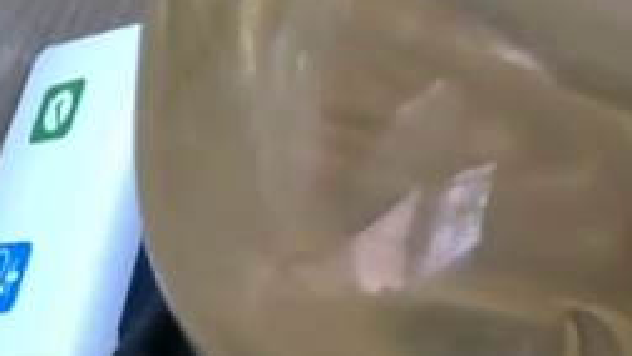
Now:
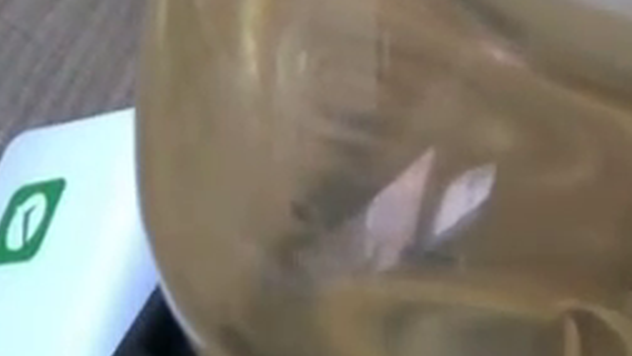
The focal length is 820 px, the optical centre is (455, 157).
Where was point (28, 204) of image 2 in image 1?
[58, 98]
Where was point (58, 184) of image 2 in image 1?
[80, 82]
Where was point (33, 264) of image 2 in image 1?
[67, 141]
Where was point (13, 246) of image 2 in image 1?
[50, 128]
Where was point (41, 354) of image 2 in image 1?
[79, 198]
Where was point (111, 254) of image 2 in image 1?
[124, 128]
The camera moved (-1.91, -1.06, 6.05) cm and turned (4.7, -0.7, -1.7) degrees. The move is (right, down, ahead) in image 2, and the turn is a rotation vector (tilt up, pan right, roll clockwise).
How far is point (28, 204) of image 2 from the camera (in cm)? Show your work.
Match in image 1: (58, 98)
Lens distortion: small
Corrected for the turn = (58, 98) rotated by (-4.7, 0.7, 1.7) degrees = (72, 154)
Disparity in y = 154 - 204 = -50 px
Pixels from centre = 154 - 157 = -3 px
Depth = (focal length × move down - pixels from centre × move ahead) / disparity = (820 × (-1.06) - (-3) × 6.05) / (-50) = (-869.2 - (-18.15)) / (-50) = -851.05 / (-50) = 17.0 cm
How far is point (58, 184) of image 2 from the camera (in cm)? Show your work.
Match in image 1: (80, 82)
Lens distortion: small
Corrected for the turn = (80, 82) rotated by (-4.7, 0.7, 1.7) degrees = (95, 139)
Disparity in y = 139 - 184 = -45 px
Pixels from centre = 139 - 157 = -18 px
Depth = (focal length × move down - pixels from centre × move ahead) / disparity = (820 × (-1.06) - (-18) × 6.05) / (-45) = (-869.2 - (-108.9)) / (-45) = -760.3 / (-45) = 16.9 cm
